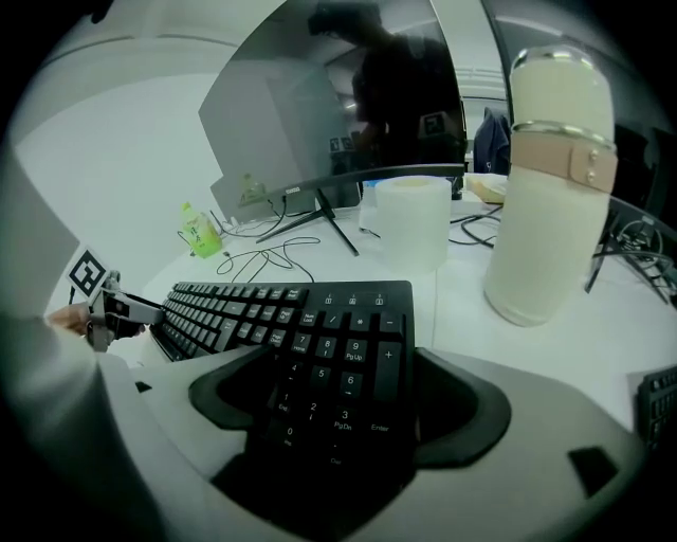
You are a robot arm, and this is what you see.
Q: Tell me the distance from the viewpoint to the surface at (403, 258).
A: 18.7 cm
Q: What's the depth of the surface at (409, 166) in this frame?
A: 18.9 cm
Q: What is the distance between the camera and the surface at (272, 156)?
A: 29.0 cm
Q: what's the real distance the surface at (330, 272) to the surface at (403, 258)
A: 11.6 cm
Q: What's the straight distance from the surface at (342, 128) over to the surface at (318, 231)?
A: 23.4 cm
